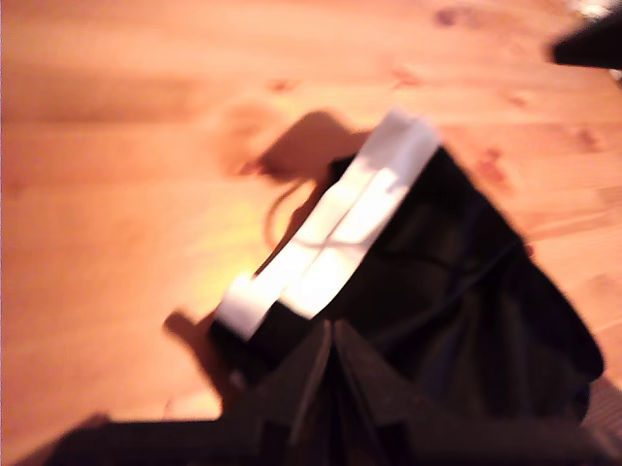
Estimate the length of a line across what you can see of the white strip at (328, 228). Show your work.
Real span ≈ 5.1 cm
Edges: (311, 212), (361, 258)
Apparent span = √((361 − 311)² + (258 − 212)²) = 68 px
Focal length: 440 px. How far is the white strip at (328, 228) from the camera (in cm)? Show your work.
Distance from the camera = focal length × real span ÷ apparent span = 440 × 5.1 ÷ 68 = 33.0 cm
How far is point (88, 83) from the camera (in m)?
0.322
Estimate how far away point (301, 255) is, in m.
0.314
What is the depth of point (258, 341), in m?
0.244
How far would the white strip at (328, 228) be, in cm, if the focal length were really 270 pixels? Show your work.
Distance from the camera = focal length × real span ÷ apparent span = 270 × 5.1 ÷ 68 = 20.2 cm
